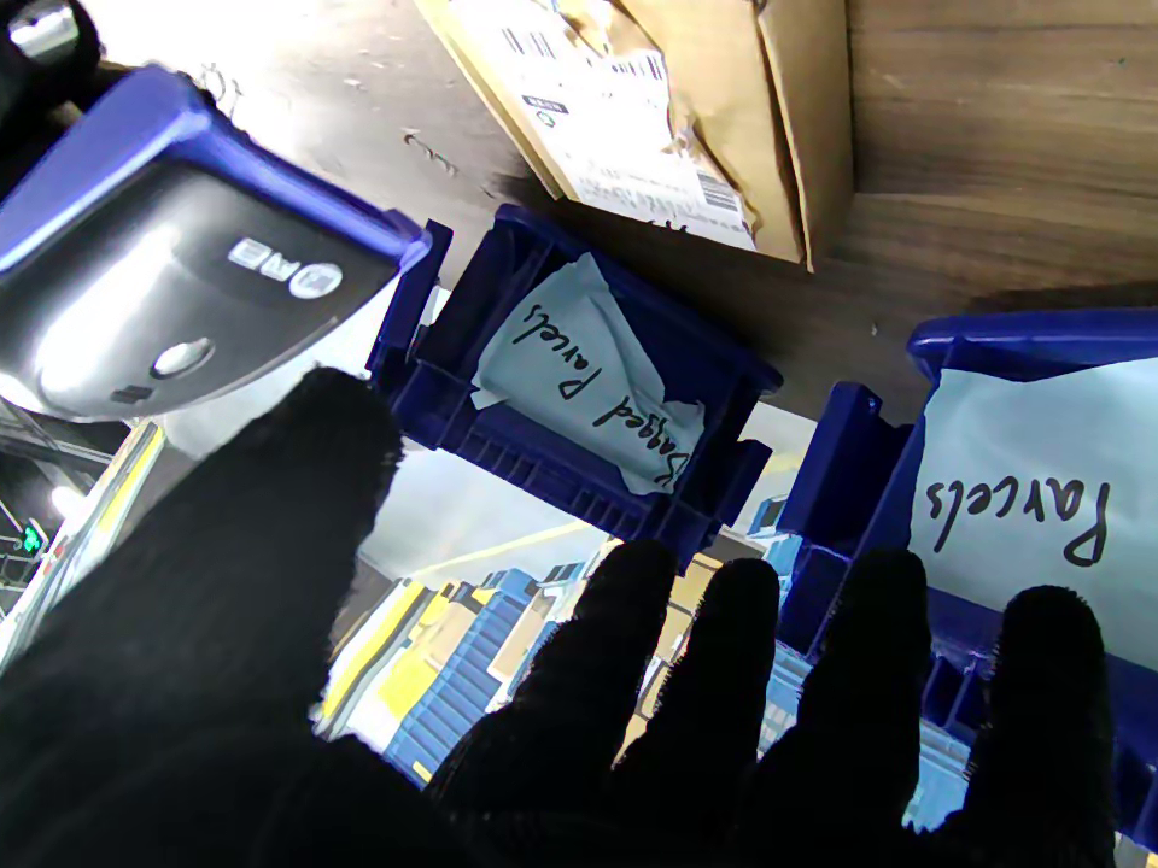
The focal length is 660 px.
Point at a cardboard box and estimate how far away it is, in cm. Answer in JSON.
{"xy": [668, 104], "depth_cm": 17.1}
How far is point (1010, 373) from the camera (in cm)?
22.6
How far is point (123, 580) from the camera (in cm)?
6.1
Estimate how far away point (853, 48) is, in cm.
16.7
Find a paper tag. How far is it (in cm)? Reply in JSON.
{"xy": [567, 369], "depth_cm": 36.1}
